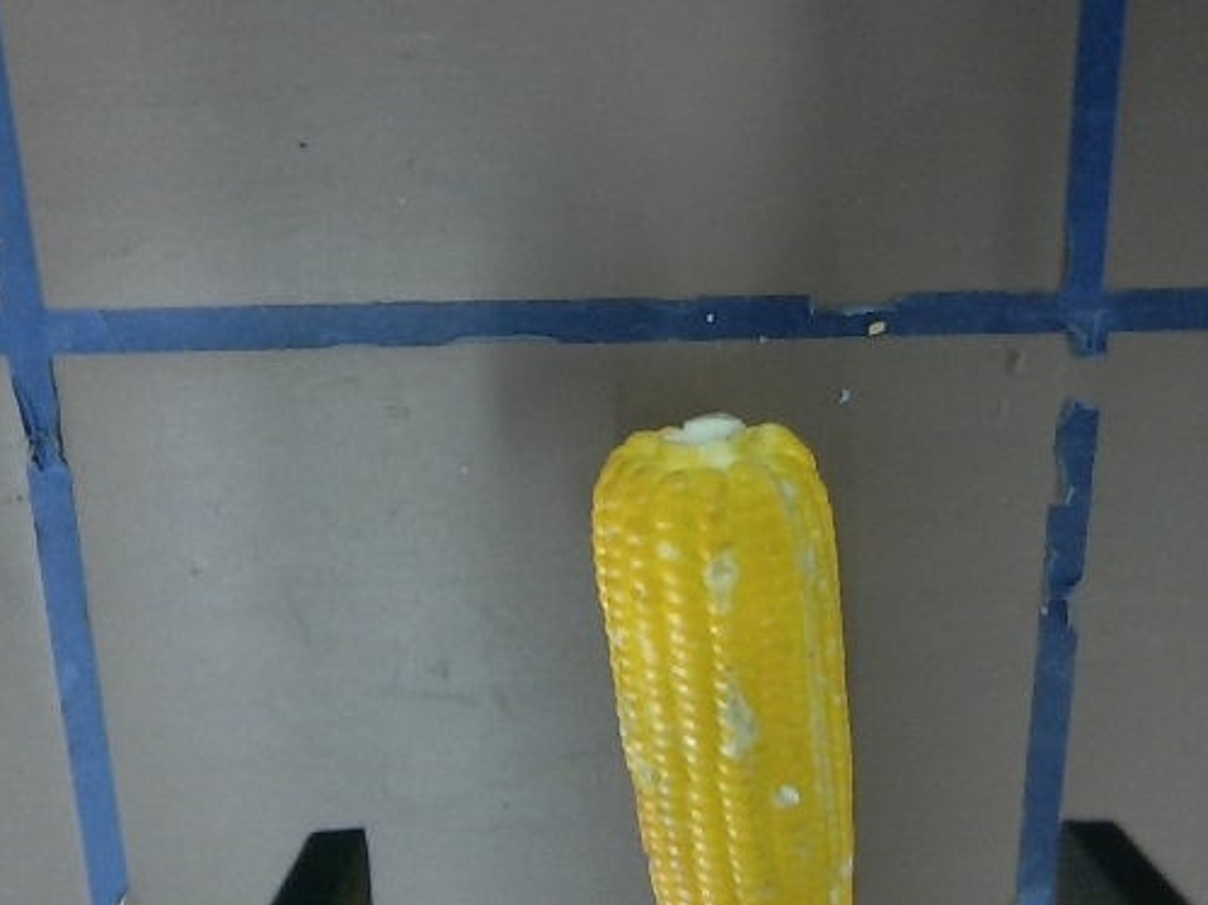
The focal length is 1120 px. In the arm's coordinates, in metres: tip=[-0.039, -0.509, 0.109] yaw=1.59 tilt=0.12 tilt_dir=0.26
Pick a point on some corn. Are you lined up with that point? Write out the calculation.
Corn: pixel (715, 535)
Spot straight below the gripper: (669, 654)
Gap right in the image ~ 0.009 m
Gap up in the image ~ 0.026 m
Image right, in the arm's axes = (cos(yaw), sin(yaw)) = (cos(1.59), sin(1.59)) = (-0.019, 1.000)
Image up, in the arm's axes = (-sin(yaw), cos(yaw)) = (-1.000, -0.019)
Move = gap right * image right + gap up * image up = 0.009 * (-0.019, 1.000) + 0.026 * (-1.000, -0.019) = (-0.026, 0.009) m
Target = tip + move = (-0.039, -0.509) + (-0.026, 0.009) = (-0.065, -0.500) m
Length of the move = sqrt((-0.026)**2 + 0.009**2) = 0.028 m
Lined up (within 0.02 m)? 0.028 >= 0.02, so no
